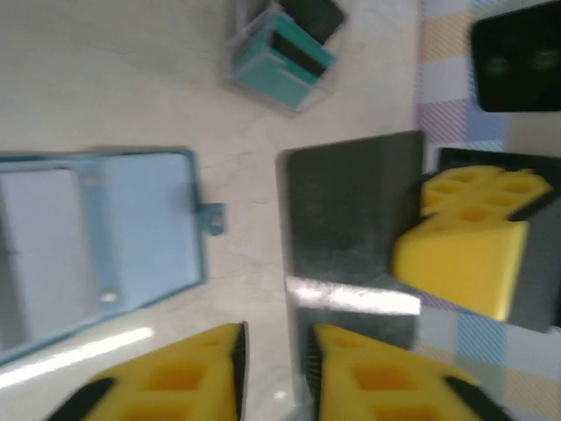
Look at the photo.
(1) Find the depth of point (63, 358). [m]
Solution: 0.197 meters
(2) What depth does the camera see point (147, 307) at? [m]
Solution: 0.238 meters
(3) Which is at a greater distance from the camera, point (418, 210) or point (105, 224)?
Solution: point (105, 224)
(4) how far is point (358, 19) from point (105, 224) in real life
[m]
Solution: 0.433 meters
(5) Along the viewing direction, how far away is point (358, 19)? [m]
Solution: 0.466 meters
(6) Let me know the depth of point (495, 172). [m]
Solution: 0.139 meters
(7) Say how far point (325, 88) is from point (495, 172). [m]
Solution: 0.298 meters
